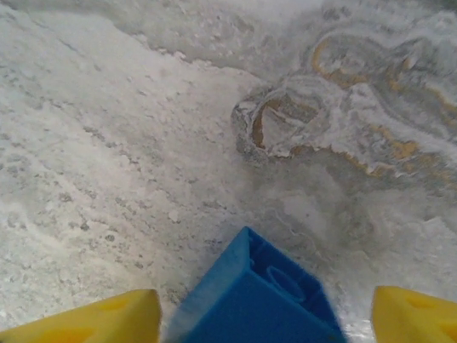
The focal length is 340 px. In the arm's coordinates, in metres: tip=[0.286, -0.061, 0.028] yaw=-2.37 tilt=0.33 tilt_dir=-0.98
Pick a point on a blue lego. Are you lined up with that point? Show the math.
Blue lego: at (256, 324)
Where the gripper would land: (264, 306)
Offset right in the picture ≈ -0.003 m
Offset up in the picture ≈ 0.006 m, ignoring height (the point only appears below the landing spot because of the viewpoint)
Picture right, in the arm's axes = (cos(yaw), sin(yaw)) = (cos(-2.37), sin(-2.37)) = (-0.717, -0.697)
Picture up, in the arm's axes = (-sin(yaw), cos(yaw)) = (0.697, -0.717)
Move = offset right × picture right + offset up × picture up = -0.003 × (-0.717, -0.697) + 0.006 × (0.697, -0.717) = (0.006, -0.002) m
Target = tip + move = (0.286, -0.061) + (0.006, -0.002) = (0.292, -0.063) m
Distance to move = √(0.006² + (-0.002)²) = 0.006 m
Lined up (within 0.02 m)? 0.006 < 0.02, so yes
